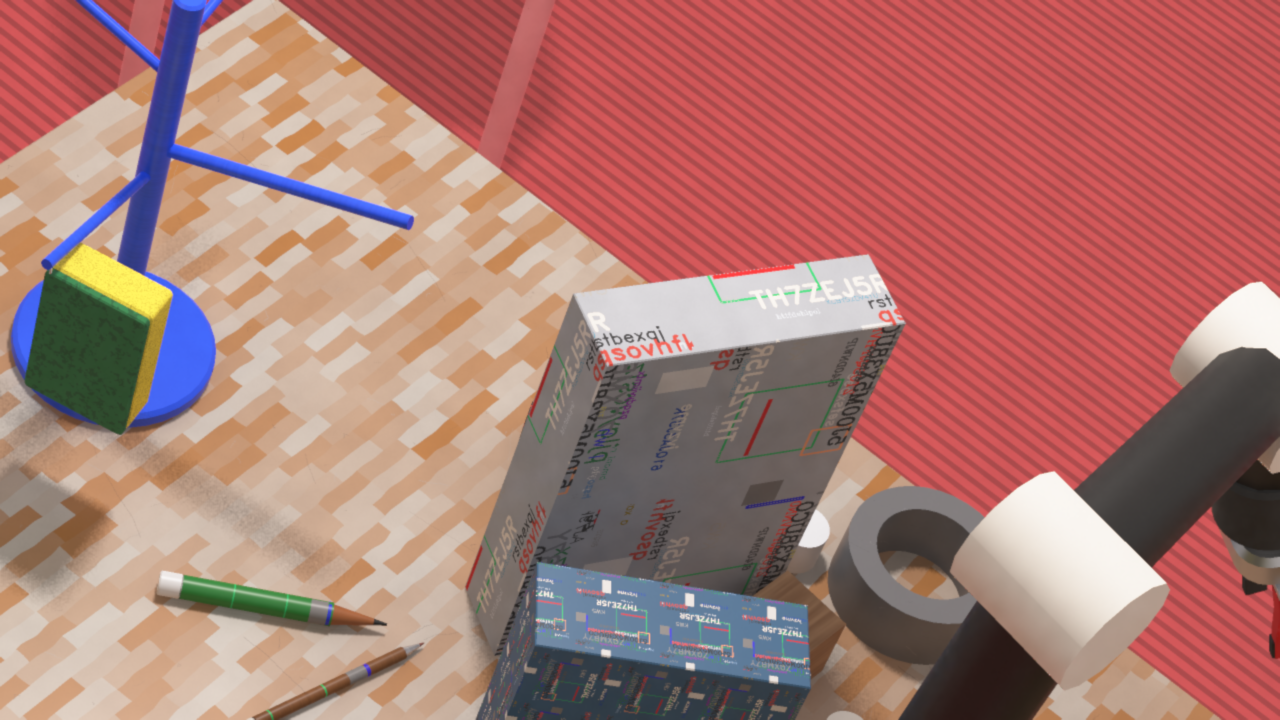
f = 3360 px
distance from camera to the sponge at (x=97, y=337):
6.7 feet.
estimated depth of the marker at (x=259, y=601):
7.0 feet.
viewer distance to the box at (x=687, y=430):
6.7 feet.
Euclidean distance the box at (x=687, y=430) to the marker at (x=259, y=601):
1.0 feet.
range to point (x=348, y=98):
8.1 feet.
point (x=578, y=689) z distance from camera:
6.4 feet.
closest between point (x=1227, y=459) and point (x=746, y=521):
Point (x=1227, y=459).
camera-to-point (x=646, y=297) distance:
6.6 feet.
